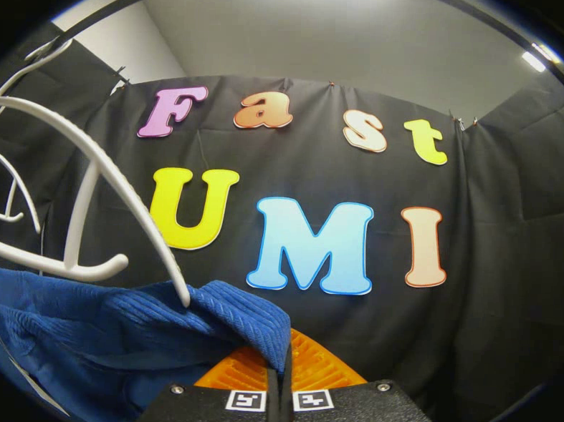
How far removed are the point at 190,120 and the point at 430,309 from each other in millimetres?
1204

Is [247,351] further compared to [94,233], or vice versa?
[94,233]

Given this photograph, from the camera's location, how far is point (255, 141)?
0.78 metres

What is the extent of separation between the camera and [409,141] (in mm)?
797

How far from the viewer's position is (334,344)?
58.3 centimetres

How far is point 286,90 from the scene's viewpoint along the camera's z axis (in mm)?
876

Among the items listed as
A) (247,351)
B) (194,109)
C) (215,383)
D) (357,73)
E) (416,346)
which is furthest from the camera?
(357,73)

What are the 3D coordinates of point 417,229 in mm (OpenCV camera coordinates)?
(459, 66, 680)

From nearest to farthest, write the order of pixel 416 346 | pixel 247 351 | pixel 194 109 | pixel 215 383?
1. pixel 215 383
2. pixel 247 351
3. pixel 416 346
4. pixel 194 109

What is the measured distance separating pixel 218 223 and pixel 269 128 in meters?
0.43

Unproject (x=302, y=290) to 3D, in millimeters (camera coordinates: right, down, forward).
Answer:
(61, 261, 630)

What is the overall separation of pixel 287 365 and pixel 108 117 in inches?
48.41

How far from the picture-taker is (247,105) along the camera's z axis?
0.84 meters

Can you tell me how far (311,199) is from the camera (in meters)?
0.72

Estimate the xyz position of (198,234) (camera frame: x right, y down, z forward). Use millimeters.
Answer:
(-261, 81, 685)

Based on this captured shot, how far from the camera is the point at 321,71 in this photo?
1.79 meters

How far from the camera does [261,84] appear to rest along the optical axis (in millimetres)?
903

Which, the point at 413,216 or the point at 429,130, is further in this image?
the point at 429,130

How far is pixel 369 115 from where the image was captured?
829 mm

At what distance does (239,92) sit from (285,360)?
105.6 cm

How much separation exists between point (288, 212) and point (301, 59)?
1932mm

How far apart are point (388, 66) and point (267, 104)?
5.309 ft

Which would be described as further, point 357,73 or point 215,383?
point 357,73
